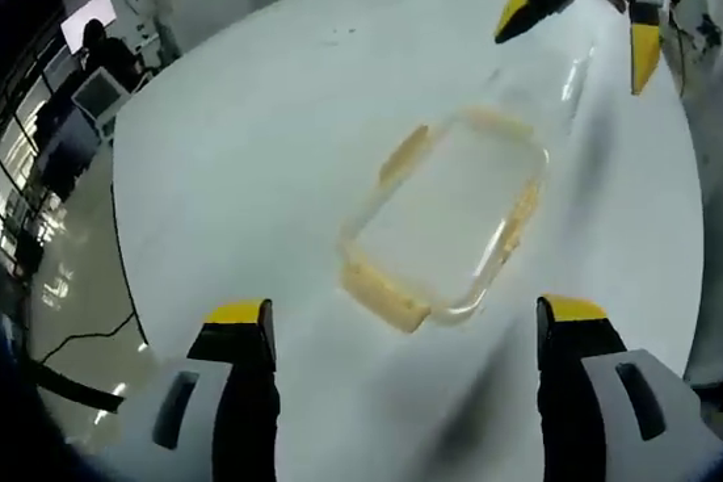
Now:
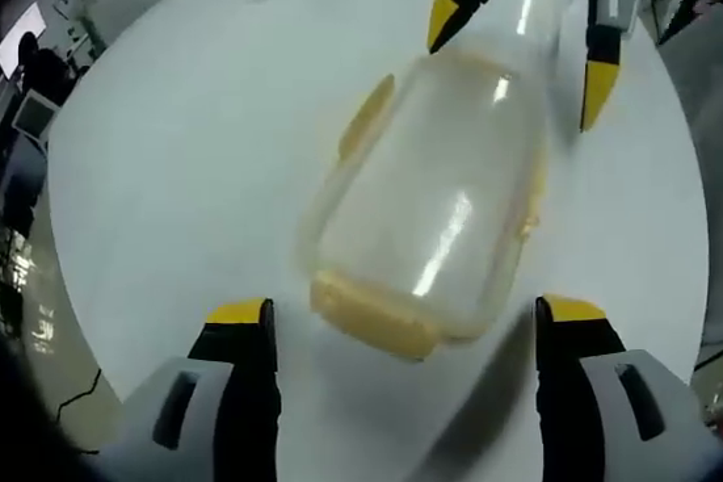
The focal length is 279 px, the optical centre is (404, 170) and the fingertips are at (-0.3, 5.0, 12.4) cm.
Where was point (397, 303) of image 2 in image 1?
[401, 283]
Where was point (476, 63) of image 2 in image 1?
[503, 121]
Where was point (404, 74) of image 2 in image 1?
[440, 123]
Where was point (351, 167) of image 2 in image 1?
[386, 191]
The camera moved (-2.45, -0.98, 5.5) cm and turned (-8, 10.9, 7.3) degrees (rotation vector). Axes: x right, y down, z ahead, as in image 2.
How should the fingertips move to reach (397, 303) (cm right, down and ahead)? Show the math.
Match in image 1: (401, 283)
Lens distortion: small
Corrected for the turn = (401, 283) rotated by (8, -10.9, -7.3) degrees = (360, 244)
Parallax in y = 244 - 303 = -59 px
Pixels from centre = 244 - 170 = 74 px
Depth = (focal length × move down - pixels from centre × move ahead) / parallax = (279 × (-0.98) - 74 × 5.5) / (-59) = (-273.42 - 407) / (-59) = -680.42 / (-59) = 11.5 cm
Right of the camera ≈ -0.3 cm
Down from the camera ≈ 5.9 cm
Offset = (right, down, depth) - fingertips = (-0.3, 5.9, 11.5) - (-0.3, 5.0, 12.4) = (0.0, 0.9, -0.9) cm
If I closed now, would that point be between the fingertips? yes
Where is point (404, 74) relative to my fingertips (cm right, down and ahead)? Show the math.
Match in image 1: (440, 123)
Lens distortion: small
Corrected for the turn = (440, 123) rotated by (8, -10.9, -7.3) degrees = (378, 81)
Parallax in x = 378 - 404 = -26 px
Pixels from centre = 378 - 404 = -26 px
Depth = (focal length × move right - pixels from centre × move ahead) / parallax = (279 × (-2.45) - (-26) × 5.5) / (-26) = (-683.55 - (-143)) / (-26) = -540.55 / (-26) = 20.8 cm
Right of the camera ≈ 0.0 cm
Down from the camera ≈ -7.5 cm
Offset = (right, down, depth) - fingertips = (0.0, -7.5, 20.8) - (-0.3, 5.0, 12.4) = (0.3, -12.5, 8.4) cm
If I closed now, would that point be between the fingertips? no
